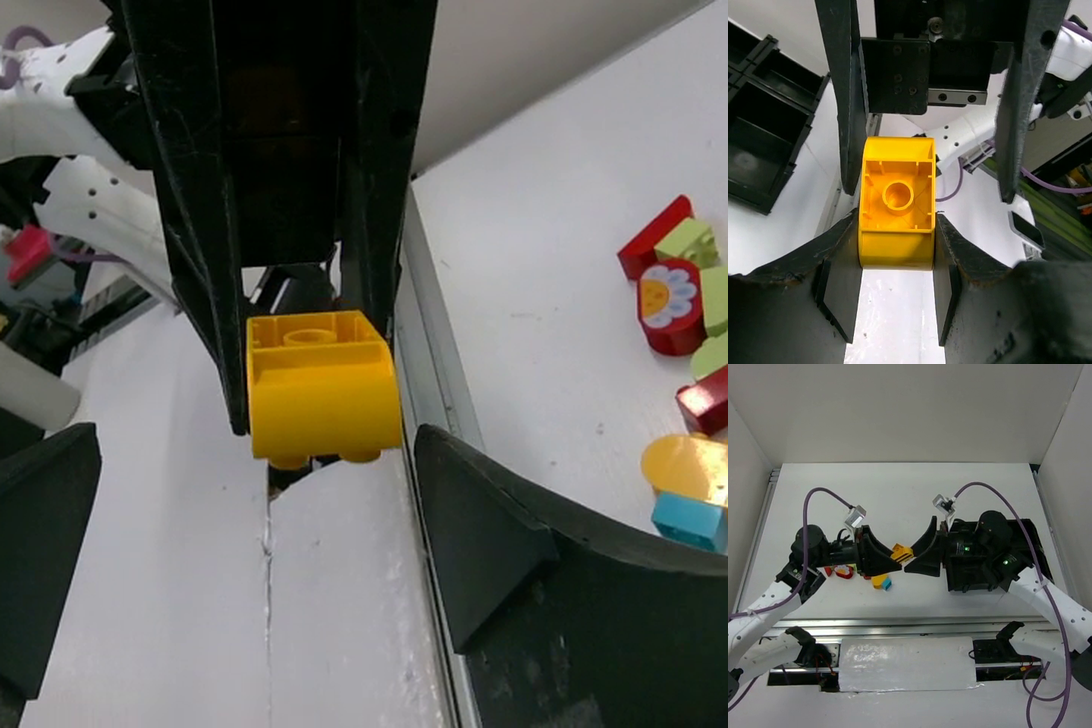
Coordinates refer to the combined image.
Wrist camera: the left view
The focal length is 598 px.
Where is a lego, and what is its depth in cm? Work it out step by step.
Location: (321, 398)
Endpoints: (248, 396), (396, 382)
Apparent span = √((396 − 248)² + (396 − 382)²) = 149 px
Physical span ≈ 3.1 cm
Distance = focal length × physical span ÷ apparent span = 598 × 3.1 ÷ 149 = 12.4 cm
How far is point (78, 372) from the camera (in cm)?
102.3
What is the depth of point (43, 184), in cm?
47.9
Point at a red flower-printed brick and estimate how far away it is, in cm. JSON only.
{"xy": [668, 296], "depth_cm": 40.6}
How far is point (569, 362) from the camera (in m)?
0.46
